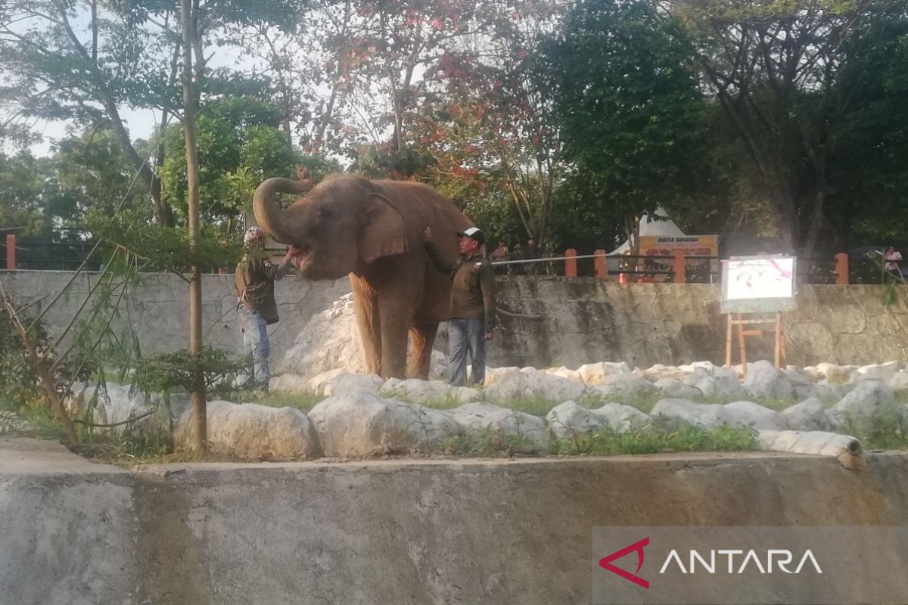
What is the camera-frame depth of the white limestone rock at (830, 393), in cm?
813.3
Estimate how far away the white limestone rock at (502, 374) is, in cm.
964.8
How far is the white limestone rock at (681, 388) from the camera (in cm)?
739.1
